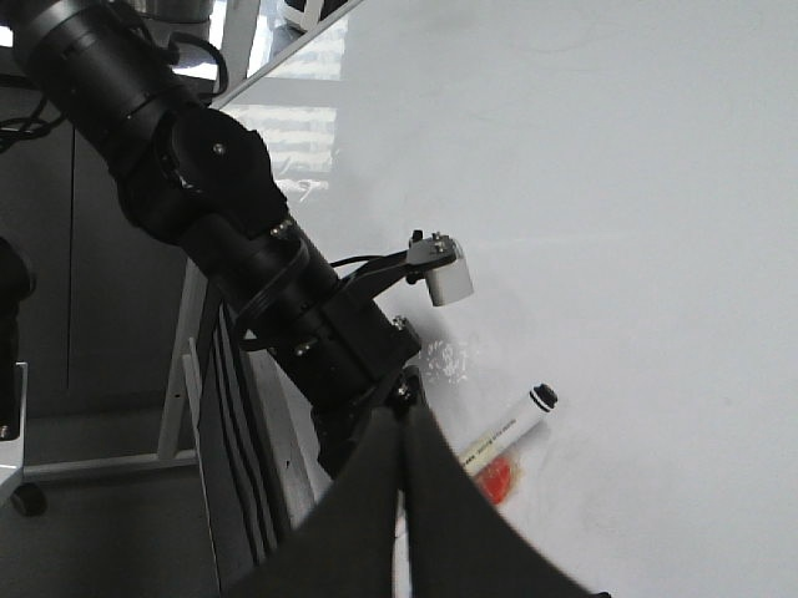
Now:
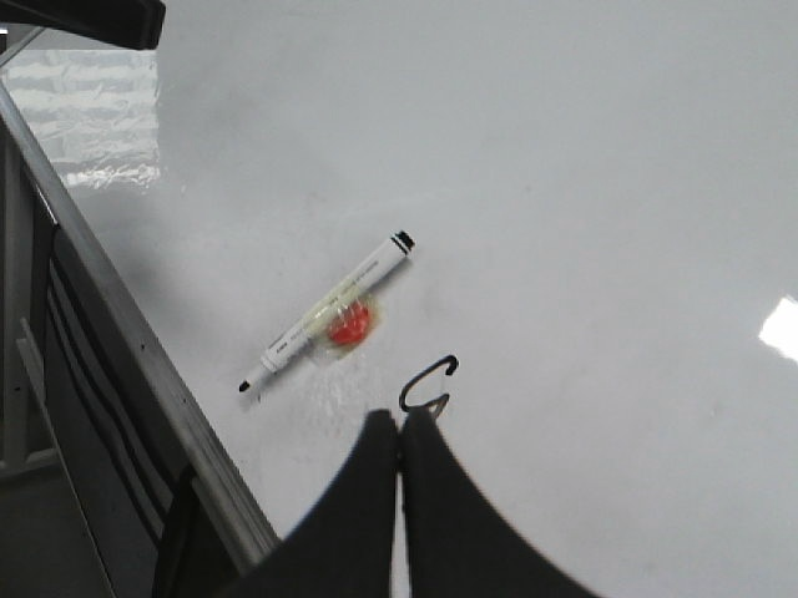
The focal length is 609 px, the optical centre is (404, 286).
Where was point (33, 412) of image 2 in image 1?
[186, 417]
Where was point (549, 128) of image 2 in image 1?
[762, 328]
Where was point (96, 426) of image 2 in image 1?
[236, 476]
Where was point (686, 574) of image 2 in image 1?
out of view
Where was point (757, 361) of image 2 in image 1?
out of view
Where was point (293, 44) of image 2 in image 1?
[476, 156]
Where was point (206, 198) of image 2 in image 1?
hidden
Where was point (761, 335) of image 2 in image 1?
out of view
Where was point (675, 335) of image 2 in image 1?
out of view
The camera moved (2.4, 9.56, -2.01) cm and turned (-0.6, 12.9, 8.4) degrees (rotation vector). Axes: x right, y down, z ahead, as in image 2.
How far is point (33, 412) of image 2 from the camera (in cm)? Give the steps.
Same point in image 1: (186, 417)
Lens distortion: small
With the camera's turn undone = (186, 417) rotated by (0.6, -12.9, -8.4) degrees = (41, 469)
Disparity in y = 469 - 412 = 57 px
Pixels from centre = 469 - 286 = 183 px
Depth = (focal length * move down - pixels from centre * move ahead) / disparity = (609 * 9.56 - 183 * (-2.01)) / 57 = (5822.04 - (-367.83)) / 57 = 6189.87 / 57 = 108.6 cm
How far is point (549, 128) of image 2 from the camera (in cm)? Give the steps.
Same point in image 1: (762, 328)
Lens distortion: small
With the camera's turn undone = (762, 328) rotated by (0.6, -12.9, -8.4) degrees = (598, 280)
Disparity in y = 280 - 128 = 152 px
Pixels from centre = 280 - 286 = -6 px
Depth = (focal length * move down - pixels from centre * move ahead) / disparity = (609 * 9.56 - (-6) * (-2.01)) / 152 = (5822.04 - 12.06) / 152 = 5809.98 / 152 = 38.2 cm
